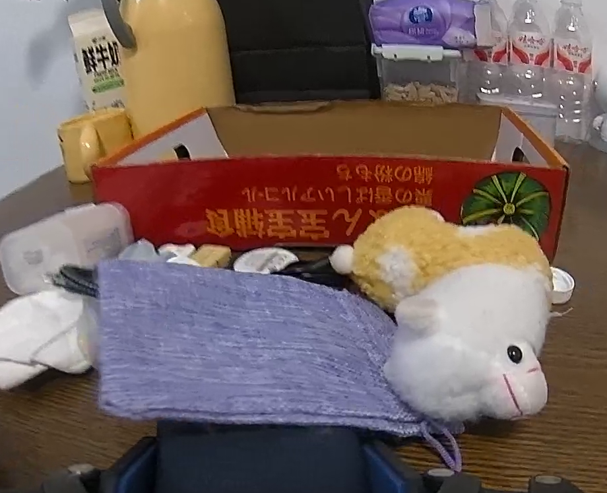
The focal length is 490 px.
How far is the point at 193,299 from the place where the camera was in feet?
0.630

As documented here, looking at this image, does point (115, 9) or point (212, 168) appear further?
point (115, 9)

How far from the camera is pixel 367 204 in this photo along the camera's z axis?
0.309 m

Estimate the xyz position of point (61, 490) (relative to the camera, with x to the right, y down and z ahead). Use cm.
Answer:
(-4.5, 4.4, 7.6)

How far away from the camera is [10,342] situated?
0.226 metres

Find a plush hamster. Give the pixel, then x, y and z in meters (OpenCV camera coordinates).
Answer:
(466, 317), at (0.059, 0.024, 0.168)

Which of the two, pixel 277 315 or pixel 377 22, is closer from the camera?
pixel 277 315

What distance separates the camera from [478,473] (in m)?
0.165

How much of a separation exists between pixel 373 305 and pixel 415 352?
0.073 metres

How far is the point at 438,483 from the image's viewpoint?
0.090 metres

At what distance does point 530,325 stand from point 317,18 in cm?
55.9

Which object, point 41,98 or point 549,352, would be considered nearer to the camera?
point 549,352

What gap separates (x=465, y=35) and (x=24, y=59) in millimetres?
864

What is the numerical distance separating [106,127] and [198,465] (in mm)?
542

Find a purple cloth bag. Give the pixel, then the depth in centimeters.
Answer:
(242,344), 18.1 centimeters

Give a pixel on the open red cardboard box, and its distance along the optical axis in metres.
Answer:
(328, 205), 0.315 metres

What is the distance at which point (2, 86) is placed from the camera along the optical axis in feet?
3.034

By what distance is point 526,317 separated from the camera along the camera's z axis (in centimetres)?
17.2

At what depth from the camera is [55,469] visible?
0.176 metres

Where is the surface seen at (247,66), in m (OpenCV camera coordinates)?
(-0.075, -0.260, 0.671)
